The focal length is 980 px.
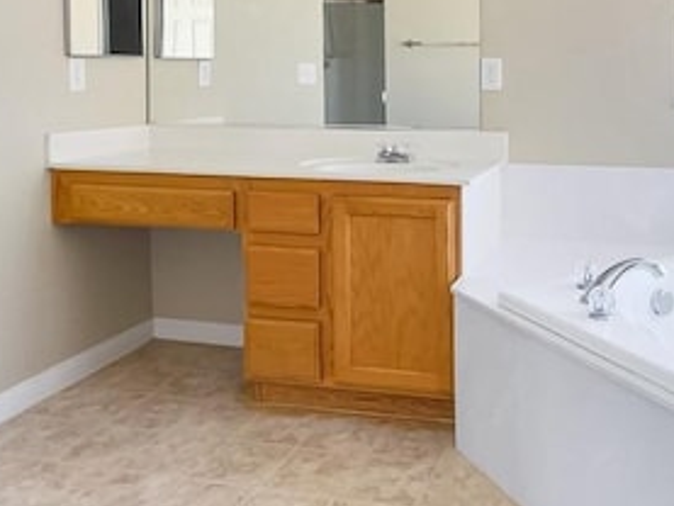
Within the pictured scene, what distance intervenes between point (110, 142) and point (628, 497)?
256 centimetres

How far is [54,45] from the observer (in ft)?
11.8

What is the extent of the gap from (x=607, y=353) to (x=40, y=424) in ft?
6.57

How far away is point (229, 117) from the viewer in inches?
158

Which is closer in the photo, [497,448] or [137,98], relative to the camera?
[497,448]

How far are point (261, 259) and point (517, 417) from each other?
1.12 meters

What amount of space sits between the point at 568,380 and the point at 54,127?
7.03 ft

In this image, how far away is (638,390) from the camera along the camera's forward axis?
1945 millimetres

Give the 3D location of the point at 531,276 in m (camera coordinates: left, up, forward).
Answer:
(-0.59, -0.07, 2.94)

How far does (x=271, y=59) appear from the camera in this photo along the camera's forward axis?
3.93 m

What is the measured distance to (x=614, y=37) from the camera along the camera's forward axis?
335 centimetres

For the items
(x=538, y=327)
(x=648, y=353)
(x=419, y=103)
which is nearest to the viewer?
(x=648, y=353)

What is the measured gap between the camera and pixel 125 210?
352 cm

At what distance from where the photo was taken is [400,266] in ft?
10.2

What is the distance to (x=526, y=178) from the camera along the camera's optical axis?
353 cm

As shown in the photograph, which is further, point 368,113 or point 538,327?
point 368,113

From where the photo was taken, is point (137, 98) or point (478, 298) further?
point (137, 98)

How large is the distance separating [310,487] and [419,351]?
0.59m

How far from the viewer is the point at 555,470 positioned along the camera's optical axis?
2331 mm

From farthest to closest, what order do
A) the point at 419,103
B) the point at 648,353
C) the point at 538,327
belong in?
the point at 419,103 → the point at 538,327 → the point at 648,353

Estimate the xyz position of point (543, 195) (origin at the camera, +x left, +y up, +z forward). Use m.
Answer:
(-0.75, 0.21, 3.51)

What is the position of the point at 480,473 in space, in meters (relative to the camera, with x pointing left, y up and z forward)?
(-0.41, -0.63, 2.75)

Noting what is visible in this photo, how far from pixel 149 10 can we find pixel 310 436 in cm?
191
